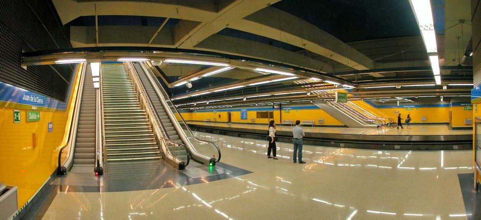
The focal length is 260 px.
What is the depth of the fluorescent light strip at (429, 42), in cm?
403.5
